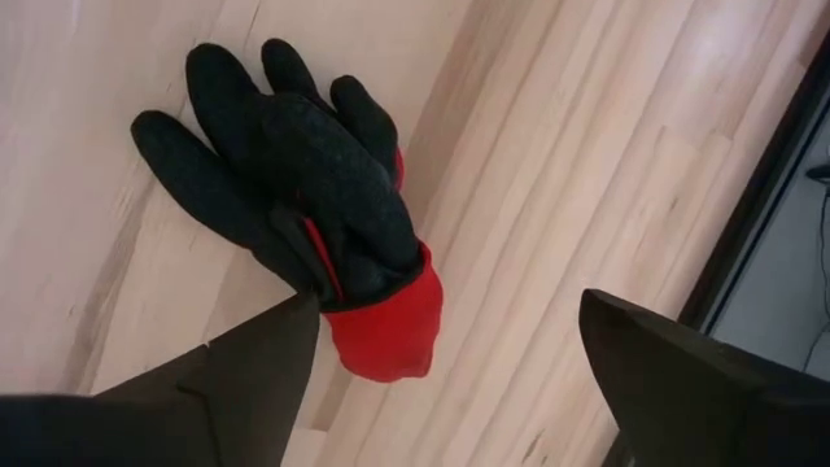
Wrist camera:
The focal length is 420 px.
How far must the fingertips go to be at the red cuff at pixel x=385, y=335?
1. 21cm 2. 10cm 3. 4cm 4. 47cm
2
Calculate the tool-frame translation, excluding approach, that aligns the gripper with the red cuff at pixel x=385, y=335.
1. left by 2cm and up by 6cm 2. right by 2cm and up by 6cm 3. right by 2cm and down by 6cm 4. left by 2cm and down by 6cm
4
